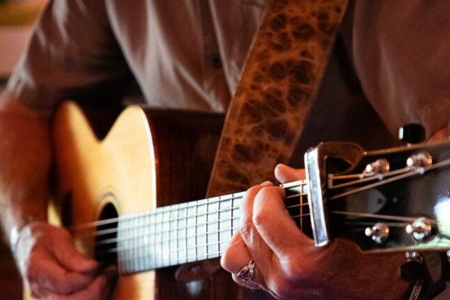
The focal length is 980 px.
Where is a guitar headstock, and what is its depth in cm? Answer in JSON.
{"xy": [422, 194], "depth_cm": 65.2}
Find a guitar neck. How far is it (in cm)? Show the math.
Position in the image: (183, 230)
Edge pixels: (97, 251), (307, 200)
Size in the image = sqrt((307 - 97)^2 + (251 - 200)^2) = 216 px
Actual size: about 17.9 cm
Distance from the camera = focal length * actual size / size in the image = 980 * 17.9 / 216 = 81.2 cm
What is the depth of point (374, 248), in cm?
67.3
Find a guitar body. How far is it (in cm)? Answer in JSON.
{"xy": [144, 298], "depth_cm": 86.4}
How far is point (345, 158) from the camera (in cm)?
68.3
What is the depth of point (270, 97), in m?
0.809
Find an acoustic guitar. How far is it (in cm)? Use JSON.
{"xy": [189, 228], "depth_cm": 79.6}
